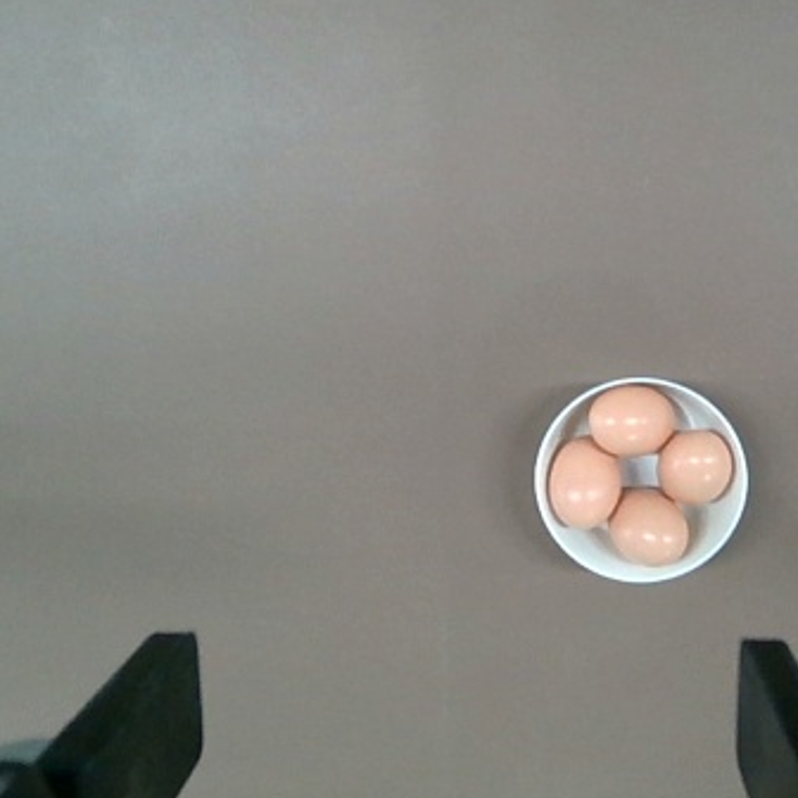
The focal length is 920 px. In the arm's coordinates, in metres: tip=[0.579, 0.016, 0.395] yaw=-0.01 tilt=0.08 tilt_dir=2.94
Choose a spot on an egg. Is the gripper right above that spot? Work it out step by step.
Egg: pixel (630, 416)
Where the gripper would land: (563, 356)
Gap right in the picture ≈ 0.039 m
Gap up in the picture ≈ -0.028 m
Picture right, in the arm's axes = (cos(yaw), sin(yaw)) = (cos(-0.01), sin(-0.01)) = (1.000, -0.010)
Picture up, in the arm's axes = (-sin(yaw), cos(yaw)) = (0.010, 1.000)
Move = gap right × picture right + gap up × picture up = 0.039 × (1.000, -0.010) + (-0.028) × (0.010, 1.000) = (0.039, -0.028) m
Goal = tip + move = (0.579, 0.016) + (0.039, -0.028) = (0.618, -0.012) m
Length of the move = √(0.039² + (-0.028)²) = 0.048 m
Lined up (within 0.02 m)? 0.048 ≥ 0.02, so no
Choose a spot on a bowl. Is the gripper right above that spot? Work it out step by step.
Bowl: pixel (713, 521)
Where the gripper would land: (563, 356)
Gap right in the picture ≈ 0.087 m
Gap up in the picture ≈ -0.091 m
Picture right, in the arm's axes = (cos(yaw), sin(yaw)) = (cos(-0.01), sin(-0.01)) = (1.000, -0.010)
Picture up, in the arm's axes = (-sin(yaw), cos(yaw)) = (0.010, 1.000)
Move = gap right × picture right + gap up × picture up = 0.087 × (1.000, -0.010) + (-0.091) × (0.010, 1.000) = (0.086, -0.092) m
Goal = tip + move = (0.579, 0.016) + (0.086, -0.092) = (0.665, -0.076) m
Length of the move = √(0.086² + (-0.092)²) = 0.126 m
Lined up (within 0.02 m)? 0.126 ≥ 0.02, so no
